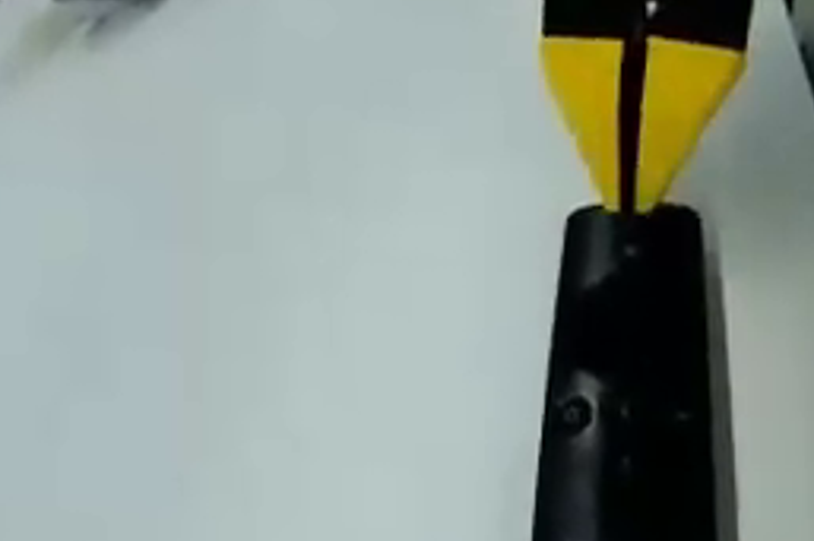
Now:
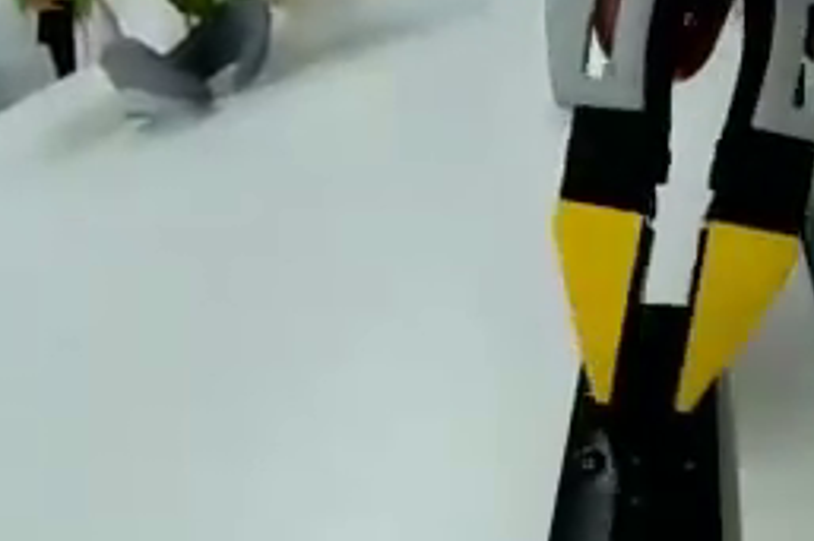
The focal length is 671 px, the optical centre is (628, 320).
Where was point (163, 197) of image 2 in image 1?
[125, 100]
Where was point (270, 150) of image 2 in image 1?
[229, 25]
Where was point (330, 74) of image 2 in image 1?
out of view
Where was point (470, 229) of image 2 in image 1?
[448, 82]
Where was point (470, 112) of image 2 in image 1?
out of view
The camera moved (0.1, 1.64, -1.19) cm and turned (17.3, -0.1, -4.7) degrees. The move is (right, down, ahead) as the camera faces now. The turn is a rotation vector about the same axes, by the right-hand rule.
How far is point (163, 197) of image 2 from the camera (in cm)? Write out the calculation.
In image 1: (125, 100)
Lens distortion: too large to triangulate
Estimated depth ≈ 32.2 cm
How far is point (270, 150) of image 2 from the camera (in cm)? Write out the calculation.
In image 1: (229, 25)
Lens distortion: too large to triangulate
Estimated depth ≈ 37.0 cm
